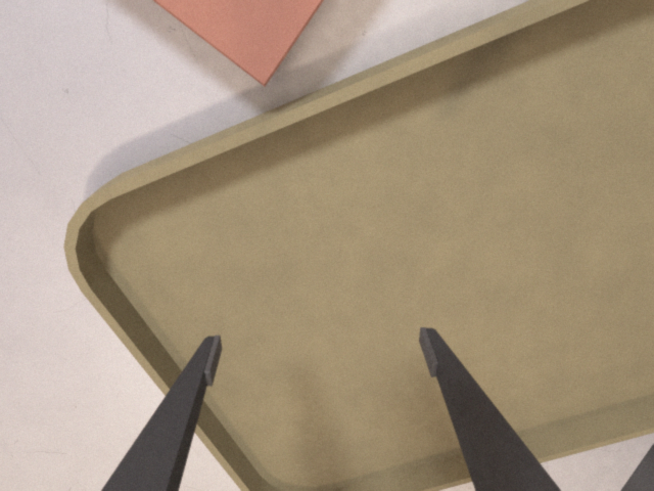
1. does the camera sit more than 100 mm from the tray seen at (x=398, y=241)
yes
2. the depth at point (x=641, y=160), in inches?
It's 7.8 in away.
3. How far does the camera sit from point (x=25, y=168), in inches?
Looks like 7.6 in.
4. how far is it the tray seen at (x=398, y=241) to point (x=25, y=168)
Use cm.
About 16.9 cm apart.
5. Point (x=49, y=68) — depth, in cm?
Its depth is about 17.4 cm.
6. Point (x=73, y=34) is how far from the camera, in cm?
Roughly 16.9 cm from the viewpoint.
